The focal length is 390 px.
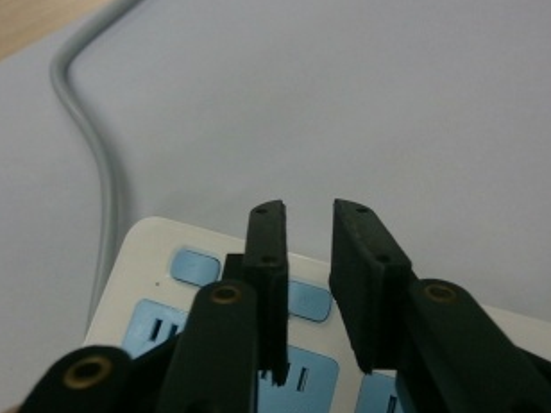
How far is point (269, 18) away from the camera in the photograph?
213 millimetres

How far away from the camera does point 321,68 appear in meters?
0.20

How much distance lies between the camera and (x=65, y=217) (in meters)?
0.19

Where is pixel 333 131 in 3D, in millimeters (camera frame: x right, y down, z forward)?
(28, -36, 188)

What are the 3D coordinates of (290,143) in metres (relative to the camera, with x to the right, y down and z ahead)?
(0.007, -0.030, 0.189)

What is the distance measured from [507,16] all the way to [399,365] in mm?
202

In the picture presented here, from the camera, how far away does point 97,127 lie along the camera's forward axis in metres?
0.20

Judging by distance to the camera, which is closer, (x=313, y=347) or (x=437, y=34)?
(x=313, y=347)

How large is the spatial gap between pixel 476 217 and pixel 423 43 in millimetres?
94

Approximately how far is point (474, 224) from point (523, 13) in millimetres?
119

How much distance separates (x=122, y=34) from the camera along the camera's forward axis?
0.726 feet

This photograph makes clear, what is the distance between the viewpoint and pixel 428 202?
6.82 inches

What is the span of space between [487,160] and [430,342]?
143 mm

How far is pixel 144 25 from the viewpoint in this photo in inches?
8.73

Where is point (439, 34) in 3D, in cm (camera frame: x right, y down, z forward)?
(8.4, -8.9, 19.9)

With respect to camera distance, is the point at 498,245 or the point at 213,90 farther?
the point at 213,90

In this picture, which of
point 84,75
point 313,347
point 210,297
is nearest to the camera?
point 210,297

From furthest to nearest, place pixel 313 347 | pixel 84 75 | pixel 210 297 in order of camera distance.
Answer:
pixel 84 75 → pixel 313 347 → pixel 210 297

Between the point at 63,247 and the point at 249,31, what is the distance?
0.484 feet

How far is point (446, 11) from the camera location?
0.20 meters

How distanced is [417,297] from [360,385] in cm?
7.1

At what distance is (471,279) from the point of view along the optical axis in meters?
0.16

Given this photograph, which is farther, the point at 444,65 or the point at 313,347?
the point at 444,65
